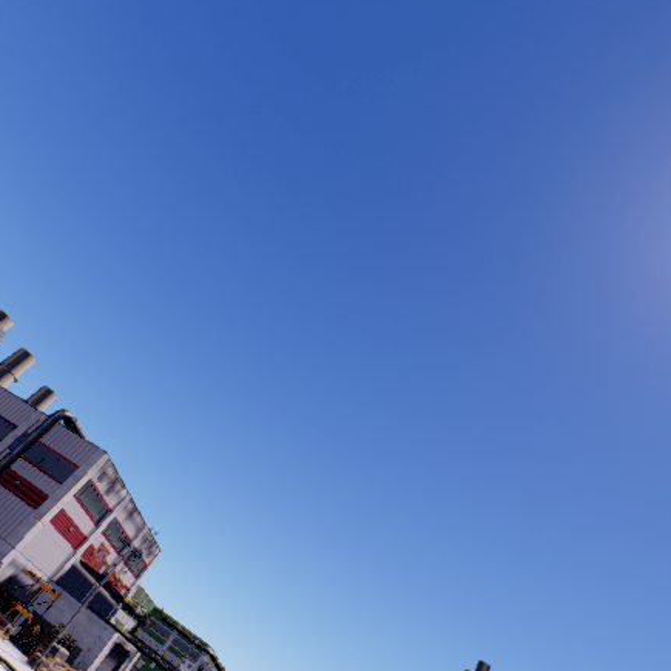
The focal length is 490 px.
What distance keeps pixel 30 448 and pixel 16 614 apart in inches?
570

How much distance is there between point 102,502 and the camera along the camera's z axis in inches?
1718

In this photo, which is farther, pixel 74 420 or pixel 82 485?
pixel 74 420

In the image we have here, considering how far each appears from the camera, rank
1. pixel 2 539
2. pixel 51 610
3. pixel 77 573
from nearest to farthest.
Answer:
1. pixel 2 539
2. pixel 51 610
3. pixel 77 573

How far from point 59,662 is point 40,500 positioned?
487 inches

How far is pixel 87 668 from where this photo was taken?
3588cm

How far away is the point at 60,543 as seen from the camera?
131ft

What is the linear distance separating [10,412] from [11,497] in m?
9.30

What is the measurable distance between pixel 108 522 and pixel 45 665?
15368mm

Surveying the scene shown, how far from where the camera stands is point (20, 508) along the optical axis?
122 feet

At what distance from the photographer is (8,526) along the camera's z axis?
35.9 m

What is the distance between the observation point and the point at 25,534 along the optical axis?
3543 cm

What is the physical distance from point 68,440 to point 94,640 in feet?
56.6

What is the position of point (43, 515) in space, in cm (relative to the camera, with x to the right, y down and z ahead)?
(-2386, 1493, 3660)

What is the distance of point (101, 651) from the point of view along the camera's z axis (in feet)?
121

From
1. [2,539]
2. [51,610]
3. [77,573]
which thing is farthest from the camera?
[77,573]

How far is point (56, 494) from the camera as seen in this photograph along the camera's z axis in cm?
3799

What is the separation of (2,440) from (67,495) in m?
9.18

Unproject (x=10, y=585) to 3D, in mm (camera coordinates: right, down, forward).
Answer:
(-26684, 20621, 35924)

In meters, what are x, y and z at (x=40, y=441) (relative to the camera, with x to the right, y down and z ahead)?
(-27.00, 9.99, 41.53)

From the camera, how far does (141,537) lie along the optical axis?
52278mm

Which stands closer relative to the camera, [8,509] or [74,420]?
[8,509]

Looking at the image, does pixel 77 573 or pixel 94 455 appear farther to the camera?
pixel 77 573
